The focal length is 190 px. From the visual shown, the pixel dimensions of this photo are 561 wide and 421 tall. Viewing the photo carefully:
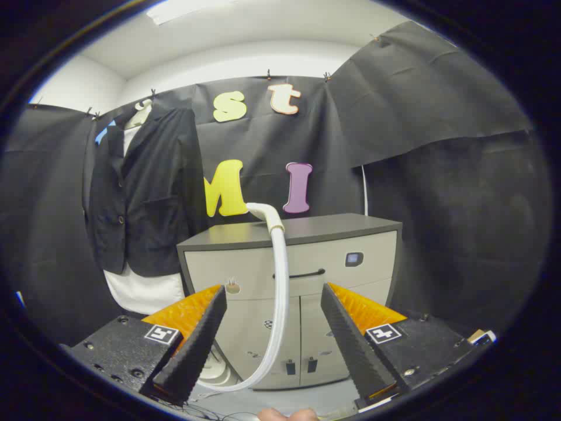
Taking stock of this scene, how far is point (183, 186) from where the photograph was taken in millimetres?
480

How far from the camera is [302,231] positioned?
0.441m

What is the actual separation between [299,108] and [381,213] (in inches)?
31.50

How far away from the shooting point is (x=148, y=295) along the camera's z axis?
40.3cm

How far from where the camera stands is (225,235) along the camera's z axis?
1.511ft

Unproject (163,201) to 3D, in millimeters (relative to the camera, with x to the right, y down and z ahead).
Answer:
(-305, -30, 436)

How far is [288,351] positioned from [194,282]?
33.7 centimetres

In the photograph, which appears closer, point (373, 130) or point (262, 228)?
point (262, 228)

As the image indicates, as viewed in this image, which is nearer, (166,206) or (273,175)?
(166,206)

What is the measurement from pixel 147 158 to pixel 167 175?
0.102 meters

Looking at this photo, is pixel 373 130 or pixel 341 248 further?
pixel 373 130

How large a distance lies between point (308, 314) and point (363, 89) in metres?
1.029

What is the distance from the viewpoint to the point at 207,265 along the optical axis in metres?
0.368

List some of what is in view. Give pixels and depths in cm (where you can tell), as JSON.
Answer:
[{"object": "white flexible steamer hose", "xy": [280, 281]}, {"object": "white shirt", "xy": [148, 292], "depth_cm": 40.6}]

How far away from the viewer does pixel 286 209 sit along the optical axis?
1.003 metres

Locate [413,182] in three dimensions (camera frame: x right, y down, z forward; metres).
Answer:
(0.543, -0.136, 0.638)

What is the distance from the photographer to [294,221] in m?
0.617

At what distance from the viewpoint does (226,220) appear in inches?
36.16
